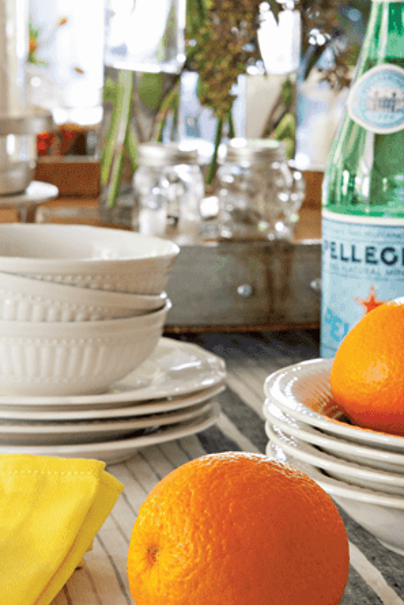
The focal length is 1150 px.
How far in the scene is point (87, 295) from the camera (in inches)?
26.4

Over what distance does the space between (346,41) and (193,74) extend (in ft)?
0.53

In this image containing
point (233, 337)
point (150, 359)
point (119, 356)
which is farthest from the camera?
point (233, 337)

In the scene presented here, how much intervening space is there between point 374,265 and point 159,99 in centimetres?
45

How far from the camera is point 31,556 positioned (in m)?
0.53

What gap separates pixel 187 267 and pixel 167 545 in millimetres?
466

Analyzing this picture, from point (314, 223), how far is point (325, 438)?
71 centimetres

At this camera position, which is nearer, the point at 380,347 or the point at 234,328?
the point at 380,347

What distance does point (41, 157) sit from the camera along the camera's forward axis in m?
1.58

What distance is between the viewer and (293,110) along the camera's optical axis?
116 centimetres

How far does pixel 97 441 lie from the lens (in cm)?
72

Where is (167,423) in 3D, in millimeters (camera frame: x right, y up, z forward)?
(-21, -76, 724)

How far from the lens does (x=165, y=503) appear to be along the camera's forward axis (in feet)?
1.57

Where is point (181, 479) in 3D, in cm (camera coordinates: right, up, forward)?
(-1, -7, 48)

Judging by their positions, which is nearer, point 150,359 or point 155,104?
point 150,359

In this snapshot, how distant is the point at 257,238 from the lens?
3.56 feet

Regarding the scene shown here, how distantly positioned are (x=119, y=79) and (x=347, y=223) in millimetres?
470

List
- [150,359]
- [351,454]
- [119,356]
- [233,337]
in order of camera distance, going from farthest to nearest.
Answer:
1. [233,337]
2. [150,359]
3. [119,356]
4. [351,454]

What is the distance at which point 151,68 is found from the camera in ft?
3.70

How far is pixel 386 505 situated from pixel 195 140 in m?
0.67

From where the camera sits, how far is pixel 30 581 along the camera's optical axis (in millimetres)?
505

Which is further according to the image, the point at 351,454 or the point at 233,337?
the point at 233,337

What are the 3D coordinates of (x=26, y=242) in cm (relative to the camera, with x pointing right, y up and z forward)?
(-12, 4, 79)
